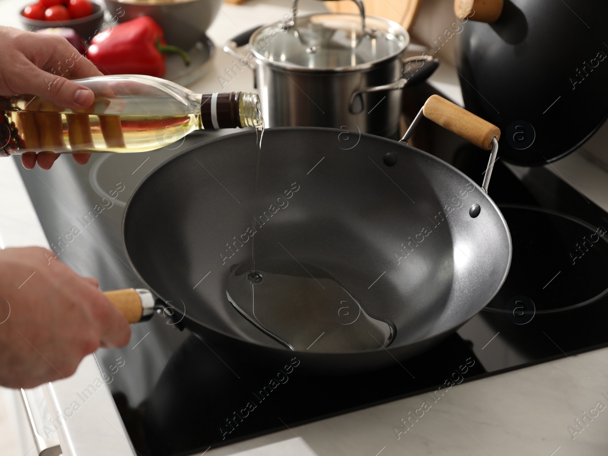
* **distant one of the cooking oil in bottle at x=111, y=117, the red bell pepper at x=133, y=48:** red bell pepper
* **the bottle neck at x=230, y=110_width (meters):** 0.028
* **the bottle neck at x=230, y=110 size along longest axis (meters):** 0.048
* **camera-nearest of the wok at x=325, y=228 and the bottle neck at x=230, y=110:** bottle neck
